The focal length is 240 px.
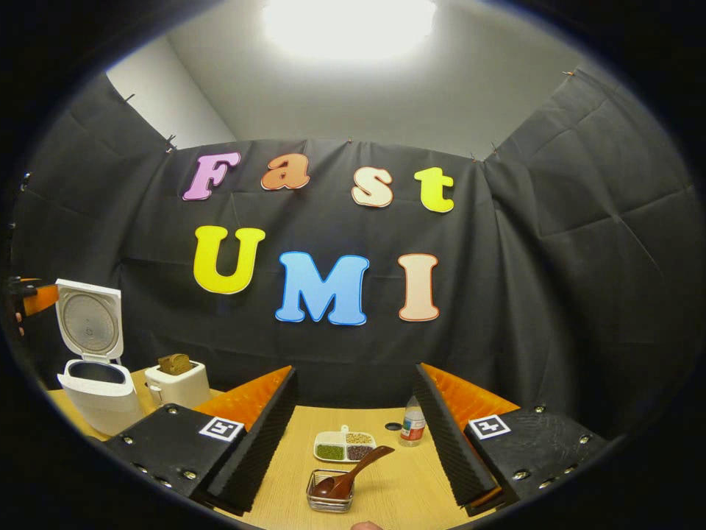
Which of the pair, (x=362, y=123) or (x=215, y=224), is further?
(x=362, y=123)

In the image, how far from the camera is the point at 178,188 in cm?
88.8

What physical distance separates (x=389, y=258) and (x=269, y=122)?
93.98 inches

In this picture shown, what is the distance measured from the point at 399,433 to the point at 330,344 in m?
0.457

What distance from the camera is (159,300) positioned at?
2.512ft

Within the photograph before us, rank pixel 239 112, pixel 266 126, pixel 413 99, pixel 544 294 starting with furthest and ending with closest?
pixel 266 126, pixel 239 112, pixel 413 99, pixel 544 294

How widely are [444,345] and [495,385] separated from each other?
29.8 centimetres

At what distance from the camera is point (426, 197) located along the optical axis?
107.4cm

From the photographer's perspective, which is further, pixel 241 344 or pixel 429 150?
pixel 429 150

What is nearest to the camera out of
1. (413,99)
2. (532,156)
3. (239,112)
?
(532,156)

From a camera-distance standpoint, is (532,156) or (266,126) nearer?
(532,156)

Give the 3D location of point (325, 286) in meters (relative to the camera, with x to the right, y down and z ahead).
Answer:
(-0.107, 0.095, 0.906)

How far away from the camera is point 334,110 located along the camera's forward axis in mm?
1917

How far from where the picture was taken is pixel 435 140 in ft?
6.988

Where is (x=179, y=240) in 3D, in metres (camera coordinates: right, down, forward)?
(-0.778, -0.128, 0.841)

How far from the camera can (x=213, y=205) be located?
908 millimetres

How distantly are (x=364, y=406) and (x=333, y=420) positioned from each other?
24.4 cm

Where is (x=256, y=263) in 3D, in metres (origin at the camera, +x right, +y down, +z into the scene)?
(-0.388, -0.006, 0.891)

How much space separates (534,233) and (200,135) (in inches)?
113.27

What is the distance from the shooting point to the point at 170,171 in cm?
89.4

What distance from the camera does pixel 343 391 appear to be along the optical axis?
809mm

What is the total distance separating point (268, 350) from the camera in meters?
0.820

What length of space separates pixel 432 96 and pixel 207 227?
2.170 m
